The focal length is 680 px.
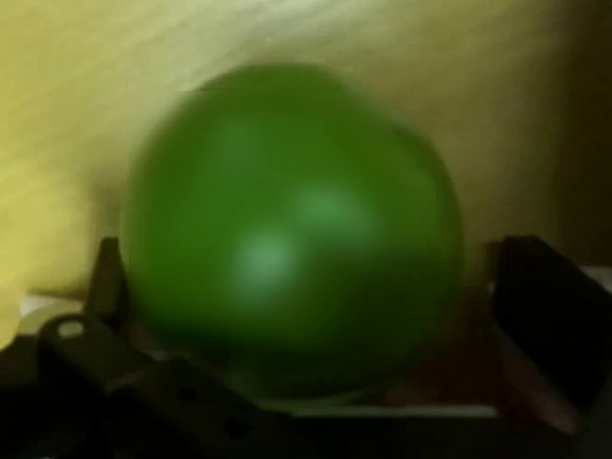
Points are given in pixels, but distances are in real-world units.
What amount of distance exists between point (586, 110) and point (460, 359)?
6.9 centimetres

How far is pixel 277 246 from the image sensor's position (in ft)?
0.395

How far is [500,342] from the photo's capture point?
0.596 ft

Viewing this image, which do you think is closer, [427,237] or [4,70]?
[427,237]

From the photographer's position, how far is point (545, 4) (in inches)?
6.42

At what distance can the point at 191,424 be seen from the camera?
0.085 meters

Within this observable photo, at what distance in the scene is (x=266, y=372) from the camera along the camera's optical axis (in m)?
0.128

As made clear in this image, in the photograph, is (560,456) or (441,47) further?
(441,47)

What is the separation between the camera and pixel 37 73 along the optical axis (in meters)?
0.171

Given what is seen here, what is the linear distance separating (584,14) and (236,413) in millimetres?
127

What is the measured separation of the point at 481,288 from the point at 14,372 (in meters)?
0.118

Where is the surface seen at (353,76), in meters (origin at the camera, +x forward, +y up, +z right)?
(0.168, 0.038, 0.011)

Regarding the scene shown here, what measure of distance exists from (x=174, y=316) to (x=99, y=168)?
2.65 inches

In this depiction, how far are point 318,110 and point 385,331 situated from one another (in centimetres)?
4.3

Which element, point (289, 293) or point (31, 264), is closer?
point (289, 293)

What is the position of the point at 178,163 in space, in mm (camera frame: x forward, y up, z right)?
(126, 13, -24)

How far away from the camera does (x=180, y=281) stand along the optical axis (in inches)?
4.90

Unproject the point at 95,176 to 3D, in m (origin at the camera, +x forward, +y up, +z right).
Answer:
(0.178, 0.014, -0.057)

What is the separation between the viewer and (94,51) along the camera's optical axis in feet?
0.555

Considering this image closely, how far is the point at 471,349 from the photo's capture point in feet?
0.608

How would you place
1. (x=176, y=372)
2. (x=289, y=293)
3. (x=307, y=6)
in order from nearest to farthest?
(x=176, y=372), (x=289, y=293), (x=307, y=6)

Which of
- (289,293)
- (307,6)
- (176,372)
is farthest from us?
(307,6)

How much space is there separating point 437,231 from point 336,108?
0.099 feet
